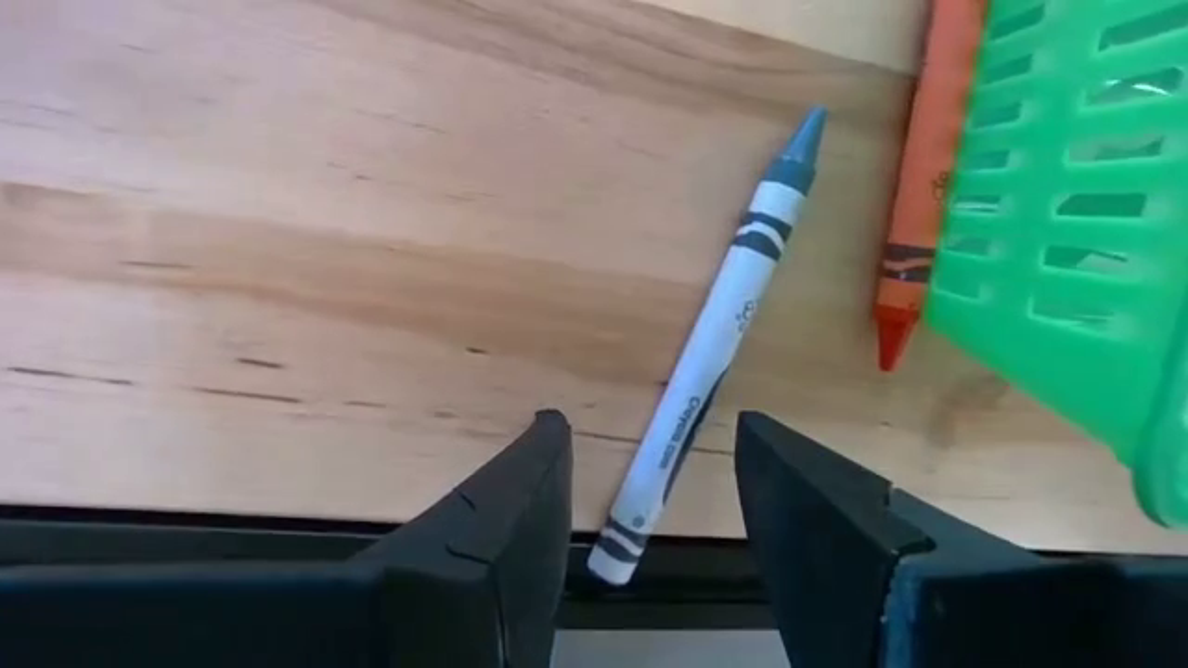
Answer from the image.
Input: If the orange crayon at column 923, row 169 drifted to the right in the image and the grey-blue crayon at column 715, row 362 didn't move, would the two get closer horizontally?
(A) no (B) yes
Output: A
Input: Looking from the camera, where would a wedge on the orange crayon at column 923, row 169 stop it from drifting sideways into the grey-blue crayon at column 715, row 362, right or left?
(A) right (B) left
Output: B
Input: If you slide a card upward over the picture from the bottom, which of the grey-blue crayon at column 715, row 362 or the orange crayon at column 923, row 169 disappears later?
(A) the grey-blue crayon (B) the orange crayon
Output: B
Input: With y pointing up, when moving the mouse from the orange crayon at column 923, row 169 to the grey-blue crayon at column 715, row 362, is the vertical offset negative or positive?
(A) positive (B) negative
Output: B
